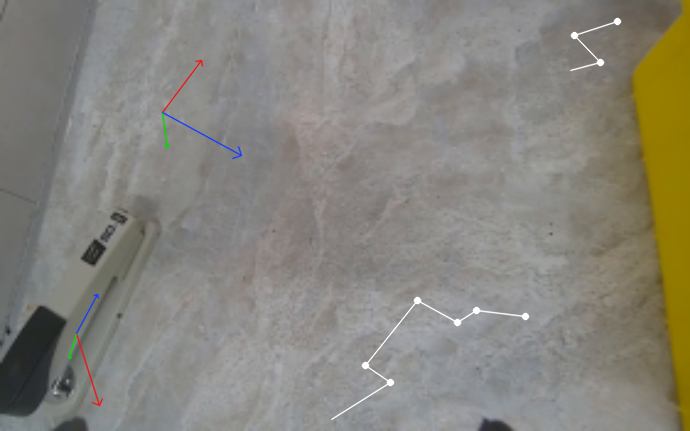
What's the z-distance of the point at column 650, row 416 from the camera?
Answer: Looks like 25.5 centimetres.
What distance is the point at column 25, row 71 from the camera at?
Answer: Maybe 34.7 centimetres.
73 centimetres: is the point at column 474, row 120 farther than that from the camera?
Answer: no
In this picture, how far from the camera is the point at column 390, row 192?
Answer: It's 29.9 centimetres away.
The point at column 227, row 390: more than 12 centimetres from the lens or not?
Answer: yes
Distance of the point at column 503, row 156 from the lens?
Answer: The point at column 503, row 156 sits about 29.9 centimetres away.
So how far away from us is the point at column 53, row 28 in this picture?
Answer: Somewhere near 37.6 centimetres.
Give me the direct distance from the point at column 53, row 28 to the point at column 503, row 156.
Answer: My estimate is 44.0 centimetres.
